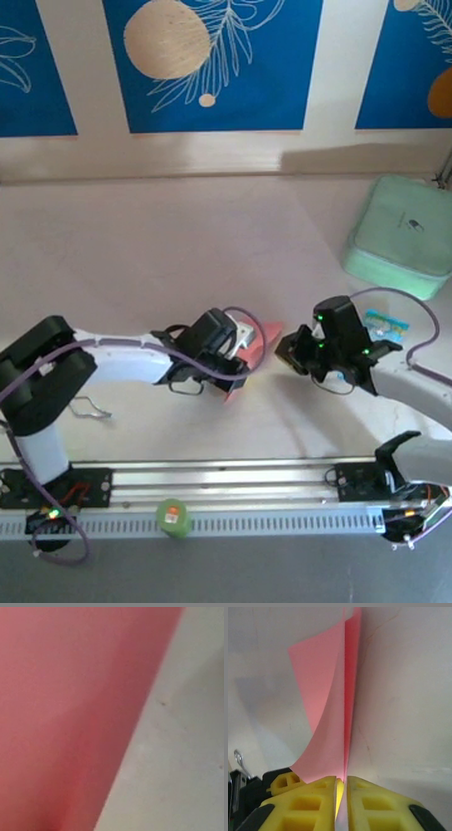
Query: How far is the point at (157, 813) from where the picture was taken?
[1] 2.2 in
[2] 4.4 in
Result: 2
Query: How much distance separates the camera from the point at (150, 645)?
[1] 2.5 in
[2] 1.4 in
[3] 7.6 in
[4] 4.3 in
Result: 4
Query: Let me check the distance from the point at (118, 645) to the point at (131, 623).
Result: 0.3 in
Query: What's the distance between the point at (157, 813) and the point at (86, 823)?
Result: 0.8 in
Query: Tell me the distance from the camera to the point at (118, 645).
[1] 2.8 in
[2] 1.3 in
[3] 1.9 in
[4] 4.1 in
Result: 4
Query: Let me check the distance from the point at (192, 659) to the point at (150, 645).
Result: 0.5 in
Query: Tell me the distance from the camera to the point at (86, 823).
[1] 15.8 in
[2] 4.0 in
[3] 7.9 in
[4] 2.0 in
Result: 2
